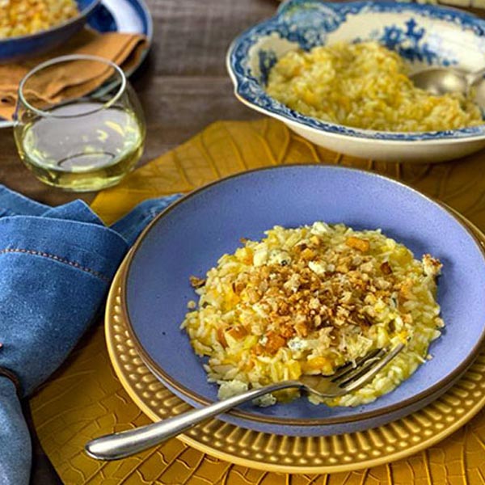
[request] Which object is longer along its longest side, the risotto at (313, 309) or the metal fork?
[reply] metal fork
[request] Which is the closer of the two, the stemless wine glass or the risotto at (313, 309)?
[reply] risotto
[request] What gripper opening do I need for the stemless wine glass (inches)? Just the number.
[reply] 3.7
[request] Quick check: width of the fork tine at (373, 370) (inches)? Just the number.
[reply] 0.2
